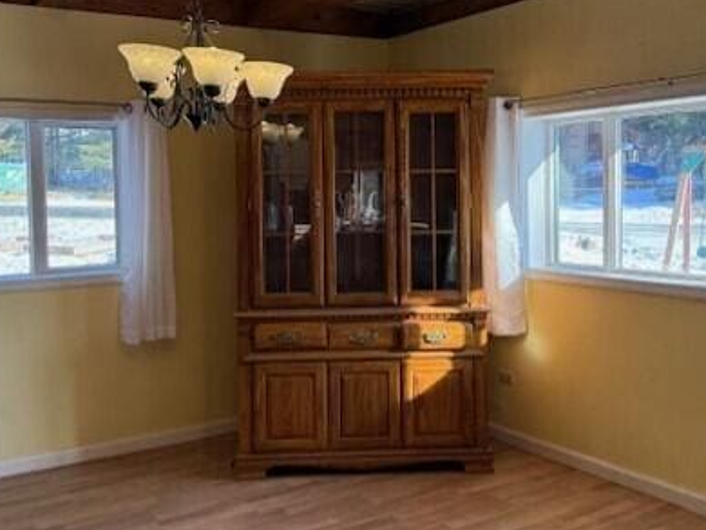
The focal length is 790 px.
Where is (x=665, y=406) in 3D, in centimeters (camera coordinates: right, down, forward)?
(142, 64, 364)

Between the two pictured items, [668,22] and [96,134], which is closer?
[668,22]

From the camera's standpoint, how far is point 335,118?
402cm

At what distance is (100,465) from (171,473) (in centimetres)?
43

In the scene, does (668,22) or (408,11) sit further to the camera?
(408,11)

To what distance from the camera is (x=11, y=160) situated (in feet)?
13.3

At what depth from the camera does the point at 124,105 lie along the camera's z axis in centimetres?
422

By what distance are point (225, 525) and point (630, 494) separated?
1.86 meters

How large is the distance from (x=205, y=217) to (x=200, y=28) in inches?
78.0

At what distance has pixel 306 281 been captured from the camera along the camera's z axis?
4079 millimetres

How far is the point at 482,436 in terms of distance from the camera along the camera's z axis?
4043mm

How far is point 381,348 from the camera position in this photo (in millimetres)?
4049

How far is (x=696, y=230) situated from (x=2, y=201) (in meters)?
3.42

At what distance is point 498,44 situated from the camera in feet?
14.2

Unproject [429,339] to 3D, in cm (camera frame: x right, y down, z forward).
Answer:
(39, 38, 404)

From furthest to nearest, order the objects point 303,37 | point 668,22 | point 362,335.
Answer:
point 303,37 > point 362,335 > point 668,22

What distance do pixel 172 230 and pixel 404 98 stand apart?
1.51 m

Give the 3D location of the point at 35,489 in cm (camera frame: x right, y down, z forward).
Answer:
(-155, 109, 391)

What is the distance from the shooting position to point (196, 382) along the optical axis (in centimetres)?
466

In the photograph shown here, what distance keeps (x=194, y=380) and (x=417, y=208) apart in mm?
1683

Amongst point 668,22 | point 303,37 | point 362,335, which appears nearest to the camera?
point 668,22

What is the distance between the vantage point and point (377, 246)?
4.13 metres

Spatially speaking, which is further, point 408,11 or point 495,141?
point 408,11
